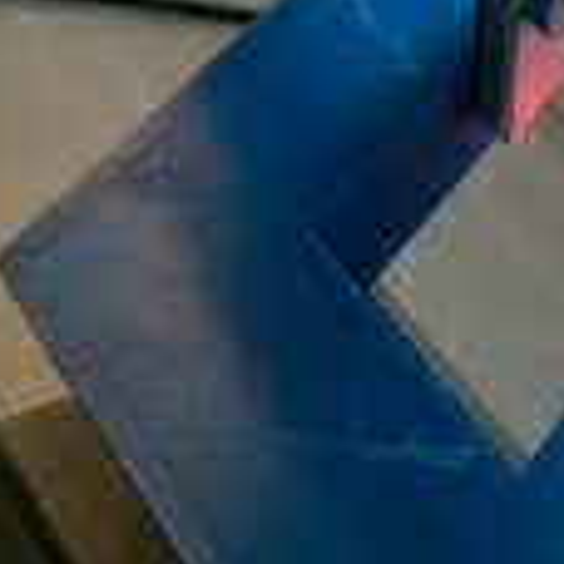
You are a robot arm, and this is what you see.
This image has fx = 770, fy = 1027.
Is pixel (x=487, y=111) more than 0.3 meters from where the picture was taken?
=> No
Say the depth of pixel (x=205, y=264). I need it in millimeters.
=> 165 millimeters
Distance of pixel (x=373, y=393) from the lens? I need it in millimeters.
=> 150 millimeters
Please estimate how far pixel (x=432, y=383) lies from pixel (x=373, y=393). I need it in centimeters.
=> 1.2 centimeters
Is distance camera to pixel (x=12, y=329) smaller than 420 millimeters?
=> Yes
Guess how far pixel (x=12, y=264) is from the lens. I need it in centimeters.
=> 16.9 centimeters
